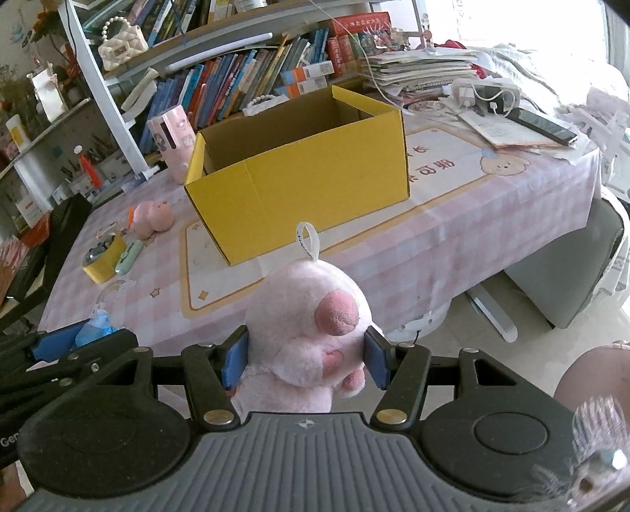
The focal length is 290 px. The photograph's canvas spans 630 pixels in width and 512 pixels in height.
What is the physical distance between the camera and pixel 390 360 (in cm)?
9.2

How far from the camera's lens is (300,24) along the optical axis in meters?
0.71

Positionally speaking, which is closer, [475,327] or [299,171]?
[299,171]

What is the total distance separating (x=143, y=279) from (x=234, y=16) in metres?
0.69

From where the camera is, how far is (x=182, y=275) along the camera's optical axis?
36.3 cm

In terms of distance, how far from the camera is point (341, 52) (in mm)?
744

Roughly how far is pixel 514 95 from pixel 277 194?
58.8 cm

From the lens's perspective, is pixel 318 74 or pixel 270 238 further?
pixel 318 74

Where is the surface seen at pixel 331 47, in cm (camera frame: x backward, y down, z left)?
(-71.1, -64.5, -8.1)

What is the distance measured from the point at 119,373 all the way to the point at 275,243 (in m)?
0.28

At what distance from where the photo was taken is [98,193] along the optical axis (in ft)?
2.45

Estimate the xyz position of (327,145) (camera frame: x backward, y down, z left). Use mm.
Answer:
(-280, -117, -23)

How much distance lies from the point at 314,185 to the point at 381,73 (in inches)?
19.23

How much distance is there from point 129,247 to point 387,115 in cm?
43.0

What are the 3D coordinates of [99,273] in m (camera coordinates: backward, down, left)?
(-0.398, 0.018, 0.337)

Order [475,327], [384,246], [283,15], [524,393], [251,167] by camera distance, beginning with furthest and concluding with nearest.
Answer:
[475,327] > [283,15] > [384,246] > [251,167] > [524,393]

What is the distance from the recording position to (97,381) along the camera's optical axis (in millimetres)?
63

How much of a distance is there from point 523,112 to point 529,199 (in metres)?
0.28

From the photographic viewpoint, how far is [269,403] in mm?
114

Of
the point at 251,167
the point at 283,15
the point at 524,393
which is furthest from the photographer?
the point at 283,15

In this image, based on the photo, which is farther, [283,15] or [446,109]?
[283,15]

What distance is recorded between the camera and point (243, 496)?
35 mm

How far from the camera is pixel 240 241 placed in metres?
0.33
